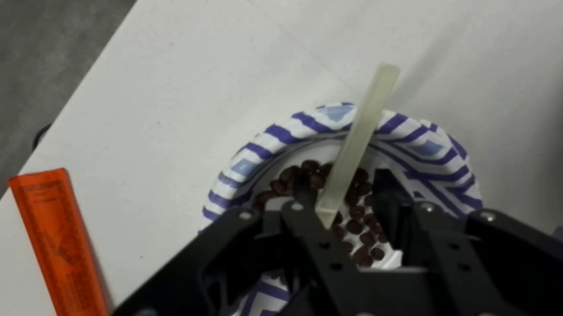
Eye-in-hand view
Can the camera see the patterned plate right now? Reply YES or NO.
YES.

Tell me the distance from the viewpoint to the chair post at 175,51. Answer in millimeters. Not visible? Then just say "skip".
skip

